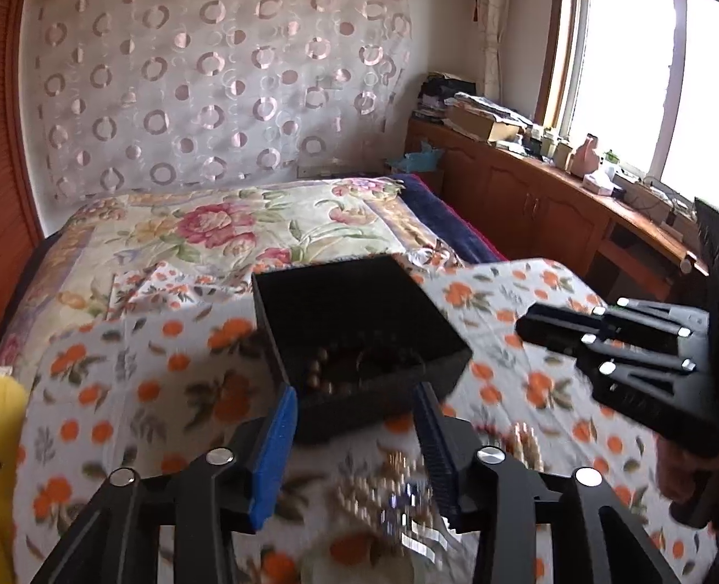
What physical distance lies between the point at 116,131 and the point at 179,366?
6.324 feet

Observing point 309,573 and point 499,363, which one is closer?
point 309,573

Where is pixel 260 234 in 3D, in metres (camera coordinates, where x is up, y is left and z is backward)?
(0.176, 0.298, -0.984)

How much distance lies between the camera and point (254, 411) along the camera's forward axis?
0.23 metres

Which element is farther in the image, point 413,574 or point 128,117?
point 128,117

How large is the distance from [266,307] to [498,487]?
0.24 metres

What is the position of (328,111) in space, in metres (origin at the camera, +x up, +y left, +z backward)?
(1.108, 0.186, -1.860)

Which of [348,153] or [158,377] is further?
[348,153]

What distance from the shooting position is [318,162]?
2.04 metres

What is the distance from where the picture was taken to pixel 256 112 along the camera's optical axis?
1.71 m

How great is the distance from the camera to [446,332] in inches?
9.64

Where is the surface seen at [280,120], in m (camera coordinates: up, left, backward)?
(1.027, 0.464, -1.795)

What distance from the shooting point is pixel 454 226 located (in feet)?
3.82

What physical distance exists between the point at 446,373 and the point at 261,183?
2.03m

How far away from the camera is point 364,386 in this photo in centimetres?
18.9

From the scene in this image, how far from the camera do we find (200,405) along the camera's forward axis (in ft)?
0.73

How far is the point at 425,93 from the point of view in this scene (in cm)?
195.9

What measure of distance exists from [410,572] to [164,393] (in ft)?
0.71

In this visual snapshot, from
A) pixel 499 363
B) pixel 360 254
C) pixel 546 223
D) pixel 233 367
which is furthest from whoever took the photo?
pixel 546 223

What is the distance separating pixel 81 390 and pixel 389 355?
0.27 m

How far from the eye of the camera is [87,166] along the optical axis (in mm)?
1389

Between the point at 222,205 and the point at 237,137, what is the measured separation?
2.951ft

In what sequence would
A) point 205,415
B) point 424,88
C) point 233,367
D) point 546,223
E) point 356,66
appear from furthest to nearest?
1. point 424,88
2. point 356,66
3. point 546,223
4. point 233,367
5. point 205,415
